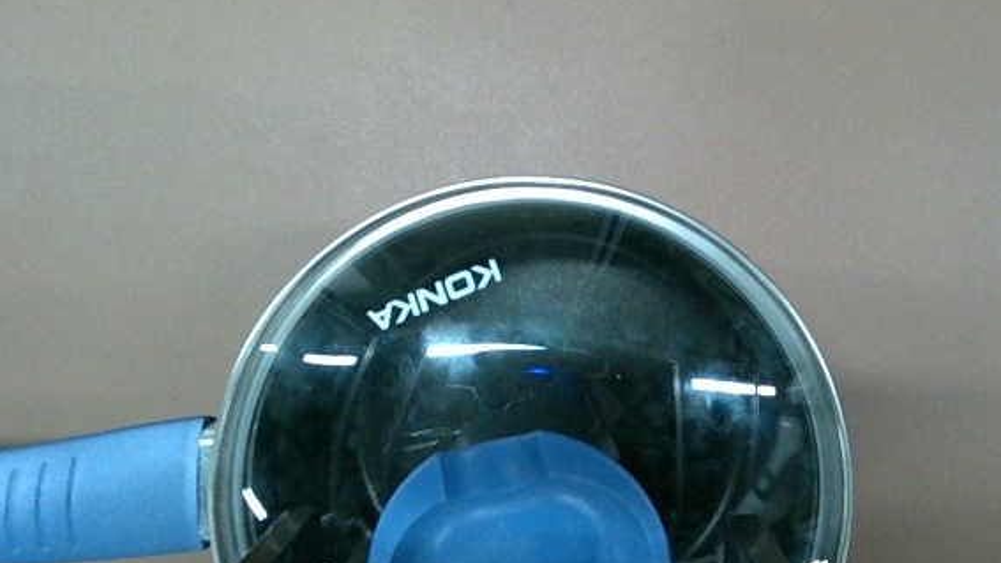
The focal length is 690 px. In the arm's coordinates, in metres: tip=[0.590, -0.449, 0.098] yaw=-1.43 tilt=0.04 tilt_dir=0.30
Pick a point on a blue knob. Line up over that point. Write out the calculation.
Blue knob: at (525, 560)
Spot straight below the gripper: (525, 525)
Error right in the image: about 0.002 m
Error up in the image: about 0.007 m, after correcting for the viewing angle (in raw pixels, the point is below the landing spot)
Image right, in the arm's axes = (cos(yaw), sin(yaw)) = (cos(-1.43), sin(-1.43)) = (0.140, -0.990)
Image up, in the arm's axes = (-sin(yaw), cos(yaw)) = (0.990, 0.140)
Move = error right * image right + error up * image up = 0.002 * (0.140, -0.990) + 0.007 * (0.990, 0.140) = (0.007, -0.001) m
Target = tip + move = (0.590, -0.449) + (0.007, -0.001) = (0.597, -0.450) m
Length of the move = sqrt(0.007^2 + (-0.001)^2) = 0.007 m
Lined up already (within 0.02 m)? 0.007 < 0.02, so yes
